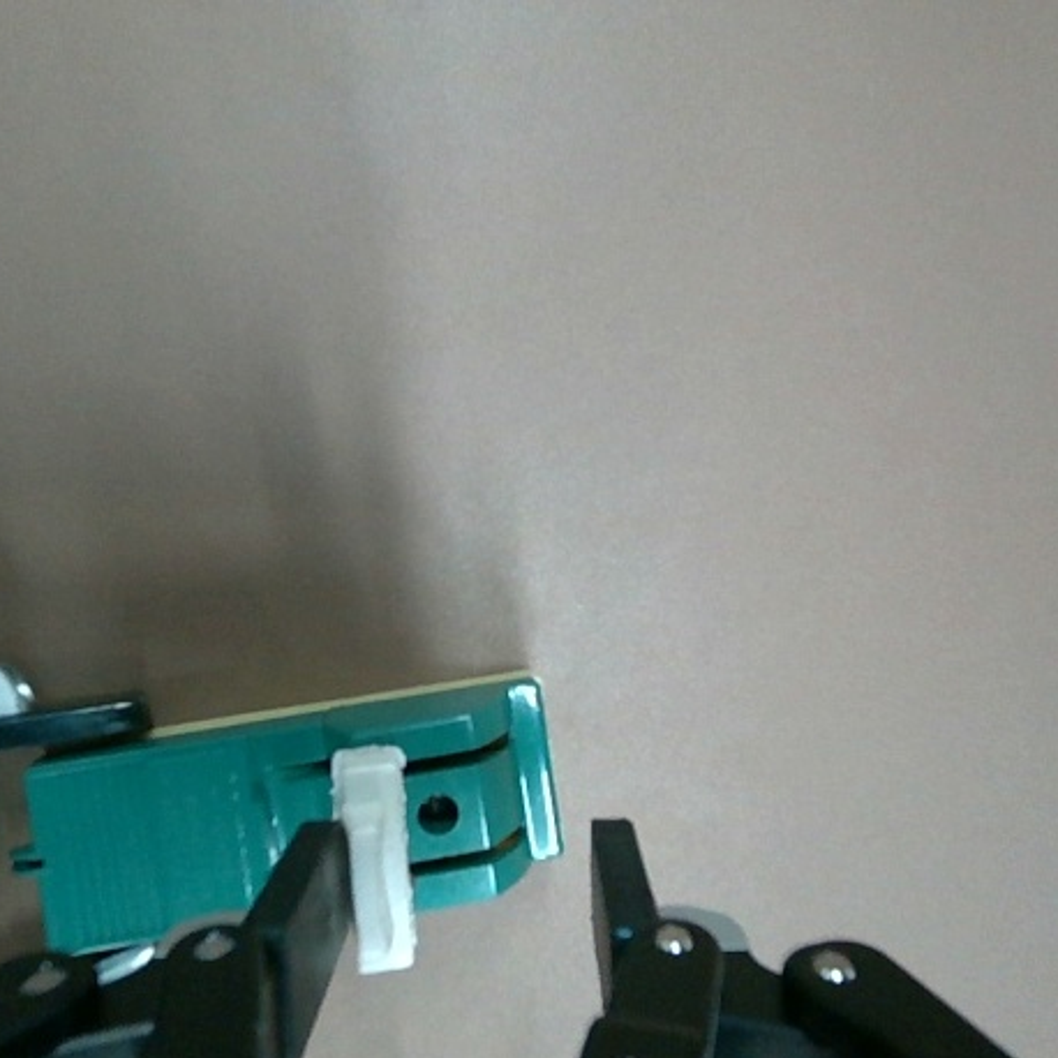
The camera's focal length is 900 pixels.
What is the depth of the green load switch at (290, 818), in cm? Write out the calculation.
Physical span ≈ 12.2 cm
Edges: (17, 861), (549, 779)
Span in pixels = √((549 − 17)² + (861 − 779)²) = 538 px
Distance from the camera = focal length × physical span / span in pixels = 900 × 12.2 / 538 = 20.4 cm
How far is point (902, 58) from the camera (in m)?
0.256
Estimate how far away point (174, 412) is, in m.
0.230
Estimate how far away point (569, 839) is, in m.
0.244
